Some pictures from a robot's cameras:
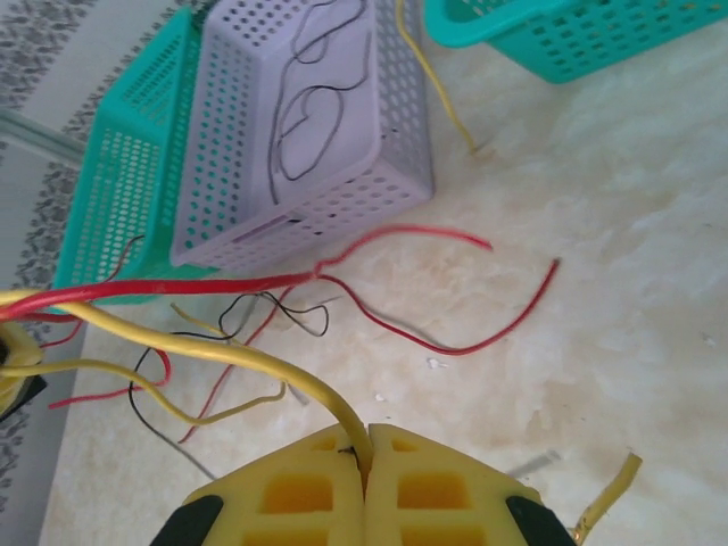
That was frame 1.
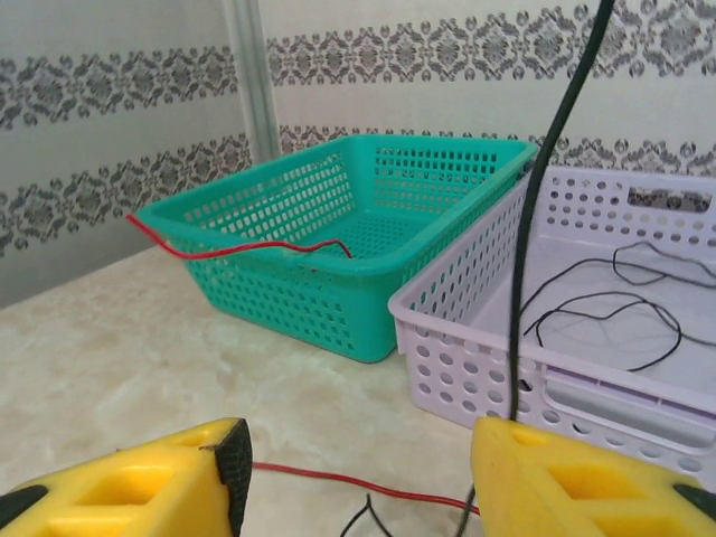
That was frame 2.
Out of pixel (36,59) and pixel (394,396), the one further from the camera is pixel (36,59).
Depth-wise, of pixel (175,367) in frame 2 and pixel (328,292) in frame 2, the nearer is pixel (328,292) in frame 2.
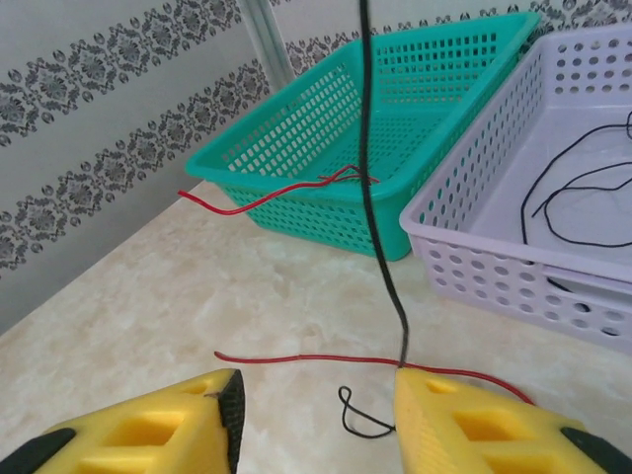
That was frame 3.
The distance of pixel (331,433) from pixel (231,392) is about 19.3 cm.
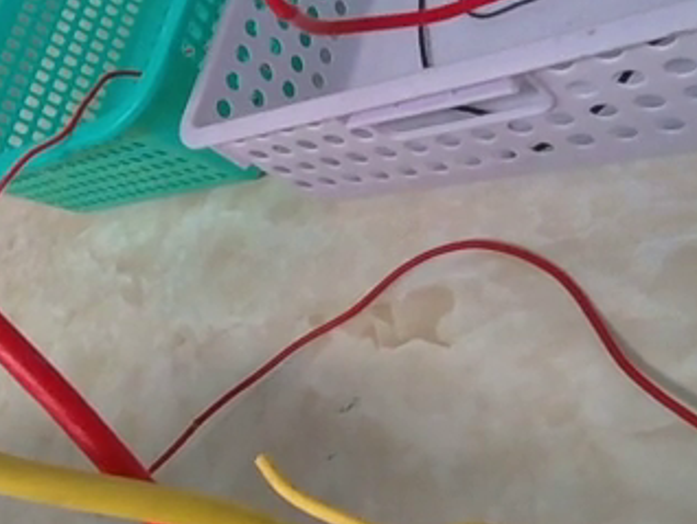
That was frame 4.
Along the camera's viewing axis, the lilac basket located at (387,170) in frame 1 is 29.9 cm out.
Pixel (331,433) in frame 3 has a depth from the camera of 25.3 cm.
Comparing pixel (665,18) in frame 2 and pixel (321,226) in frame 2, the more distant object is pixel (321,226) in frame 2.
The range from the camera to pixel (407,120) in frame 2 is 61.3 cm.
